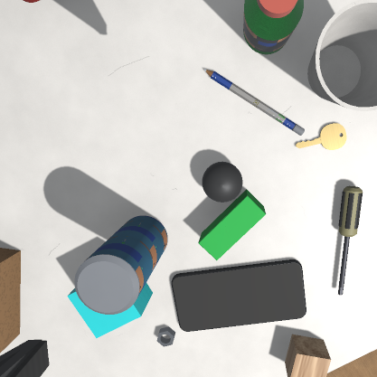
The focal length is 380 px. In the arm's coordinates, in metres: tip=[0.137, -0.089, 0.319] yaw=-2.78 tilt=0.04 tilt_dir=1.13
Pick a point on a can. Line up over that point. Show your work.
Can: at (121, 266)
Going straight down, the gripper lands at: (236, 186)
Error right in the image: about -0.090 m
Error up in the image: about -0.048 m
Image right, in the arm's axes = (cos(yaw), sin(yaw)) = (cos(-2.78), sin(-2.78)) = (-0.935, -0.354)
Image up, in the arm's axes = (-sin(yaw), cos(yaw)) = (0.354, -0.935)
Move = error right * image right + error up * image up = -0.090 * (-0.935, -0.354) + (-0.048) * (0.354, -0.935) = (0.067, 0.077) m
New position = tip + move = (0.137, -0.089) + (0.067, 0.077) = (0.204, -0.012) m
Distance to move = sqrt(0.067^2 + 0.077^2) = 0.102 m
Already lined up (within 0.02 m)? 0.102 >= 0.02, so no
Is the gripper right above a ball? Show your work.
Ball: at (221, 182)
Going straight down, the gripper lands at: (236, 186)
Error right in the image: about -0.015 m
Error up in the image: about 0.006 m
Image right, in the arm's axes = (cos(yaw), sin(yaw)) = (cos(-2.78), sin(-2.78)) = (-0.935, -0.354)
Image up, in the arm's axes = (-sin(yaw), cos(yaw)) = (0.354, -0.935)
Move = error right * image right + error up * image up = -0.015 * (-0.935, -0.354) + 0.006 * (0.354, -0.935) = (0.016, 0.000) m
New position = tip + move = (0.137, -0.089) + (0.016, 0.000) = (0.153, -0.089) m
Distance to move = sqrt(0.016^2 + 0.000^2) = 0.016 m
Lined up (within 0.02 m)? 0.016 < 0.02, so yes
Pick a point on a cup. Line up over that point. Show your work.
Cup: at (365, 55)
Going straight down, the gripper lands at: (236, 186)
Error right in the image: about 0.124 m
Error up in the image: about 0.128 m
Image right, in the arm's axes = (cos(yaw), sin(yaw)) = (cos(-2.78), sin(-2.78)) = (-0.935, -0.354)
Image up, in the arm's axes = (-sin(yaw), cos(yaw)) = (0.354, -0.935)
Move = error right * image right + error up * image up = 0.124 * (-0.935, -0.354) + 0.128 * (0.354, -0.935) = (-0.071, -0.164) m
New position = tip + move = (0.137, -0.089) + (-0.071, -0.164) = (0.066, -0.253) m
Distance to move = sqrt((-0.071)^2 + (-0.164)^2) = 0.179 m
Already lined up (within 0.02 m)? 0.179 >= 0.02, so no
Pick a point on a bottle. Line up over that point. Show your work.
Bottle: at (272, 10)
Going straight down, the gripper lands at: (236, 186)
Error right in the image: about 0.025 m
Error up in the image: about 0.141 m
Image right, in the arm's axes = (cos(yaw), sin(yaw)) = (cos(-2.78), sin(-2.78)) = (-0.935, -0.354)
Image up, in the arm's axes = (-sin(yaw), cos(yaw)) = (0.354, -0.935)
Move = error right * image right + error up * image up = 0.025 * (-0.935, -0.354) + 0.141 * (0.354, -0.935) = (0.027, -0.141) m
New position = tip + move = (0.137, -0.089) + (0.027, -0.141) = (0.164, -0.230) m
Distance to move = sqrt(0.027^2 + (-0.141)^2) = 0.144 m
Already lined up (within 0.02 m)? 0.144 >= 0.02, so no
